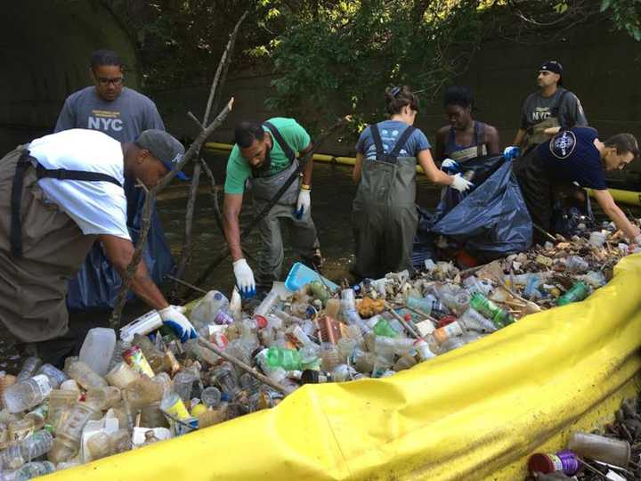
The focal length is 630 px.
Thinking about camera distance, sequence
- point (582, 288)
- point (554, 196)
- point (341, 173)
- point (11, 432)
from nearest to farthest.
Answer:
point (11, 432) < point (582, 288) < point (554, 196) < point (341, 173)

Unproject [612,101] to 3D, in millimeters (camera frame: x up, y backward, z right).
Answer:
(1903, -8602, 4007)

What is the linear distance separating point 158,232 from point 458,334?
95.1 inches

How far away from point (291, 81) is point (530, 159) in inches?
136

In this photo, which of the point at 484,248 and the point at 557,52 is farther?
the point at 557,52

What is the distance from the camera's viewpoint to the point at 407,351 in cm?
300

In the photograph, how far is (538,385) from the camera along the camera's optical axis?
2.52 metres

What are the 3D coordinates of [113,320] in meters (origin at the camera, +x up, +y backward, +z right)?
(-0.44, -3.43, -1.13)

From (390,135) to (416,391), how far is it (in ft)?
8.75

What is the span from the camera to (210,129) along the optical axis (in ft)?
12.0

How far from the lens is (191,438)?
192cm

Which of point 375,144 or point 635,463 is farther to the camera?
point 375,144

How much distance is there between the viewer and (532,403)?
97.3 inches

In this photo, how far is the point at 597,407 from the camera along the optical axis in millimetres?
2812

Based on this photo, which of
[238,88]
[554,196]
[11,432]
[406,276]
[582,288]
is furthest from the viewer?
[238,88]

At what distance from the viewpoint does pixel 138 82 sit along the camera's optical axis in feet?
42.8

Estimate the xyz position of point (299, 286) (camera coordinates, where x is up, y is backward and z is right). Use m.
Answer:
(-0.32, -4.30, -0.14)

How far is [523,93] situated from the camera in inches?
380

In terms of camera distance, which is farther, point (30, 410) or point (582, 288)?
point (582, 288)

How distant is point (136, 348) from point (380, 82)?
623 cm

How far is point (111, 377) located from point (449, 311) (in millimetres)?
1887

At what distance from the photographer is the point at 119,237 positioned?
9.16ft

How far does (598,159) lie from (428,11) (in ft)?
15.4
